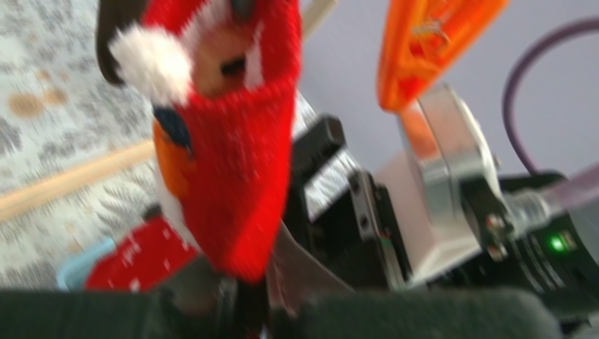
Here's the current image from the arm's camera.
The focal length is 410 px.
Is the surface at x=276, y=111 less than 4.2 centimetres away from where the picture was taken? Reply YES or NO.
NO

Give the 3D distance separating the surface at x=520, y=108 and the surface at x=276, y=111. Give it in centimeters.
75.3 centimetres

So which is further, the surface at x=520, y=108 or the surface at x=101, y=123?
the surface at x=520, y=108

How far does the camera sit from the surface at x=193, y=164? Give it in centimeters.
7.1 centimetres

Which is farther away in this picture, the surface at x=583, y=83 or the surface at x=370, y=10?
the surface at x=370, y=10

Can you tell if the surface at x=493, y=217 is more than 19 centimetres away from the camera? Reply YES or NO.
NO

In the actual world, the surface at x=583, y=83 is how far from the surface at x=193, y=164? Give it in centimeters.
74.7 centimetres

